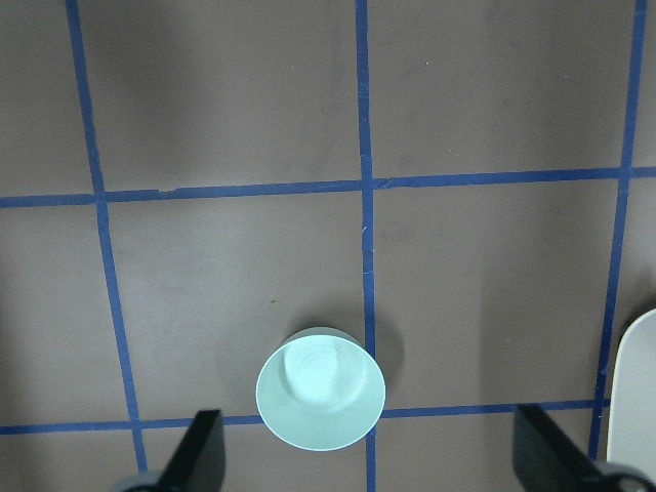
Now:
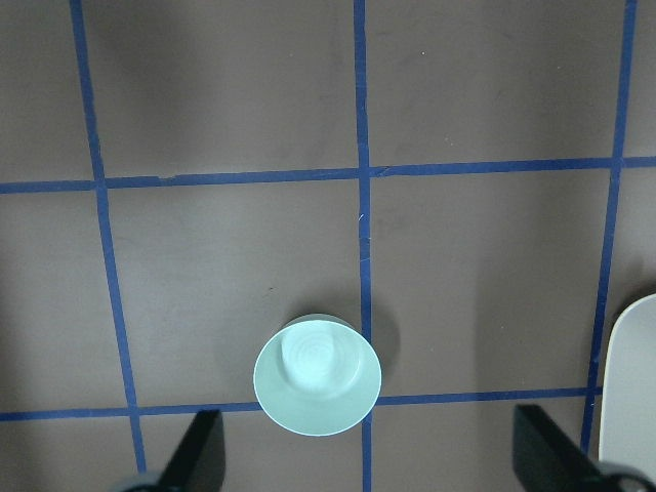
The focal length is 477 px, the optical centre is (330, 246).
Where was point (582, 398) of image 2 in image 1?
[590, 410]
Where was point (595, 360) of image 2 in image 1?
[602, 372]
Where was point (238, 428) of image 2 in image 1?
[240, 442]
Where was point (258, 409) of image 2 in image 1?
[260, 422]
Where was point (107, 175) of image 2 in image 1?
[107, 189]
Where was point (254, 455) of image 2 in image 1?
[258, 468]
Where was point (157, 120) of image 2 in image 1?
[156, 133]
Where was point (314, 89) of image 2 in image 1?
[315, 101]
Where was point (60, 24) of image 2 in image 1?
[58, 36]
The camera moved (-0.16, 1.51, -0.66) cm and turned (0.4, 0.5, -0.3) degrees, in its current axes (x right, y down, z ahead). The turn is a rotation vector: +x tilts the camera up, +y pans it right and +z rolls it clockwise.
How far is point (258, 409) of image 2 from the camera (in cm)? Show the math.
Same point in image 1: (260, 422)
Lens distortion: small
With the camera's turn undone = (260, 422) rotated by (-0.4, -0.5, 0.3) degrees = (255, 426)
Parallax in y = 426 - 409 = 17 px
Pixels from centre = 426 - 246 = 180 px
Depth = (focal length * move down - pixels from centre * move ahead) / parallax = (477 * 1.51 - 180 * (-0.66)) / 17 = (720.27 - (-118.8)) / 17 = 839.07 / 17 = 49.4 cm
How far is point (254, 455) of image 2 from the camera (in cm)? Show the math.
Same point in image 1: (258, 468)
Lens distortion: small
With the camera's turn undone = (258, 468) rotated by (-0.4, -0.5, 0.3) degrees = (252, 472)
Parallax in y = 472 - 455 = 17 px
Pixels from centre = 472 - 246 = 226 px
Depth = (focal length * move down - pixels from centre * move ahead) / parallax = (477 * 1.51 - 226 * (-0.66)) / 17 = (720.27 - (-149.16)) / 17 = 869.43 / 17 = 51.1 cm
